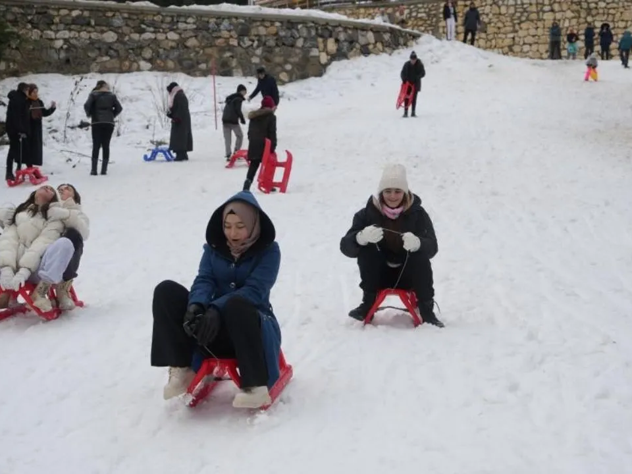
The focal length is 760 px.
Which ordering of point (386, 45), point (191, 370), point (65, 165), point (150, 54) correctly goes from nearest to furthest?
1. point (191, 370)
2. point (65, 165)
3. point (150, 54)
4. point (386, 45)

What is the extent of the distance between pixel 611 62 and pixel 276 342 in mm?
25476

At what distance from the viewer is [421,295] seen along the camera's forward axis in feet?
17.2

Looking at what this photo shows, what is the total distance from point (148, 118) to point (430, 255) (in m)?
12.9

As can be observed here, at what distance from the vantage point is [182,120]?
13.5m

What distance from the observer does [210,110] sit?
1821cm

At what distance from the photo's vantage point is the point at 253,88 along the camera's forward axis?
20037 mm

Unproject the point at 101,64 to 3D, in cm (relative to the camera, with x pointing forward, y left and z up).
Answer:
(1924, 548, 442)

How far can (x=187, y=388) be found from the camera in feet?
12.5

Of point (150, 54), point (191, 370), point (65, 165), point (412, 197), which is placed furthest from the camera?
point (150, 54)

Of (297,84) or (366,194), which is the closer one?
(366,194)

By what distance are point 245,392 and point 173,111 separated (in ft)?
34.2

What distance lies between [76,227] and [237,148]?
305 inches

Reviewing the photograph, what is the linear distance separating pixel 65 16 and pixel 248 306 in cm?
1735

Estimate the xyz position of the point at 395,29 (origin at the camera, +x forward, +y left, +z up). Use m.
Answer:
(24.30, -2.54, 6.66)

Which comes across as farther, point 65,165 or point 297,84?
point 297,84

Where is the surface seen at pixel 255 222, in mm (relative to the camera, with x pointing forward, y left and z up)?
(3950, 315, 77)

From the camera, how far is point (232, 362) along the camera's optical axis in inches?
149

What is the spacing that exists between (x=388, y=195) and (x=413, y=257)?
1.49ft

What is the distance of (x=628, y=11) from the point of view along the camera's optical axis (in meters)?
28.9

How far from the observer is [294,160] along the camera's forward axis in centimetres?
1317

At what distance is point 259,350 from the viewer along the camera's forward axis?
3705 millimetres

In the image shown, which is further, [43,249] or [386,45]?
[386,45]
